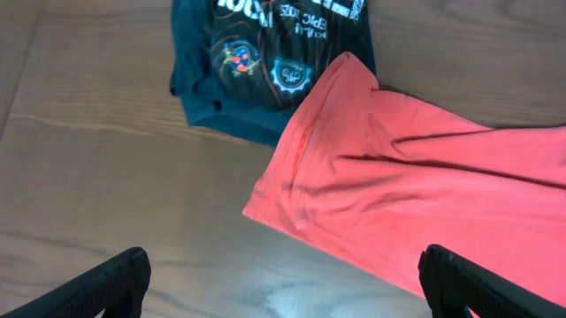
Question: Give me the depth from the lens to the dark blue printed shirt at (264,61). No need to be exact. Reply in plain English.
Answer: In camera coordinates, the dark blue printed shirt at (264,61) has a depth of 35 centimeters.

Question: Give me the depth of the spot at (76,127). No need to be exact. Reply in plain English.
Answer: In camera coordinates, the spot at (76,127) has a depth of 49 centimeters.

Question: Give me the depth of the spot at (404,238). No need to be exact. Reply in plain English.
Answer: In camera coordinates, the spot at (404,238) has a depth of 38 centimeters.

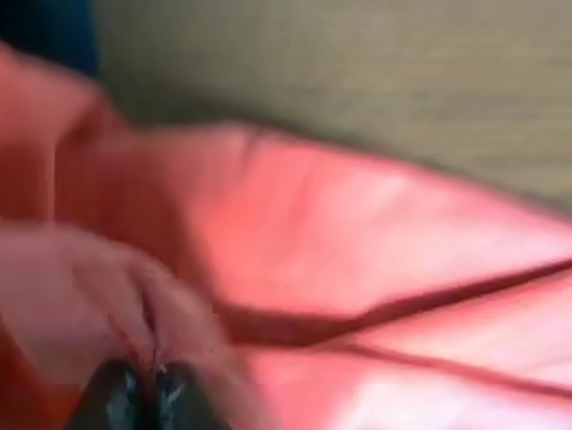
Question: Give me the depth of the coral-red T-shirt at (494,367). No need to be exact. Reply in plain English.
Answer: In camera coordinates, the coral-red T-shirt at (494,367) has a depth of 21 centimeters.

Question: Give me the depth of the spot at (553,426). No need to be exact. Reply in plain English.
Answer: In camera coordinates, the spot at (553,426) has a depth of 21 centimeters.

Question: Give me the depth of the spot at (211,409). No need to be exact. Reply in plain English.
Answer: In camera coordinates, the spot at (211,409) has a depth of 8 centimeters.

